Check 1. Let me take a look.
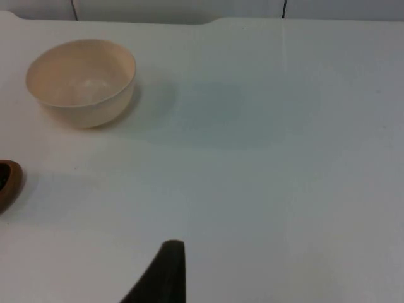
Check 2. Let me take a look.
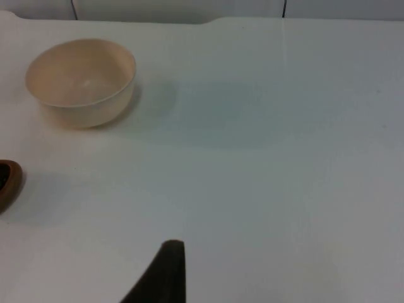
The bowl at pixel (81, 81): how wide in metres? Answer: Around 0.142 meters.
